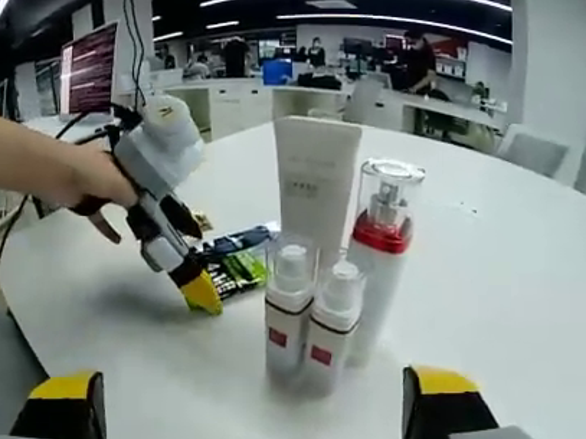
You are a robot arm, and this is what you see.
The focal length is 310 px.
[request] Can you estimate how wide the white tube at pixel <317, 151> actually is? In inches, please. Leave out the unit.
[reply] 2.0
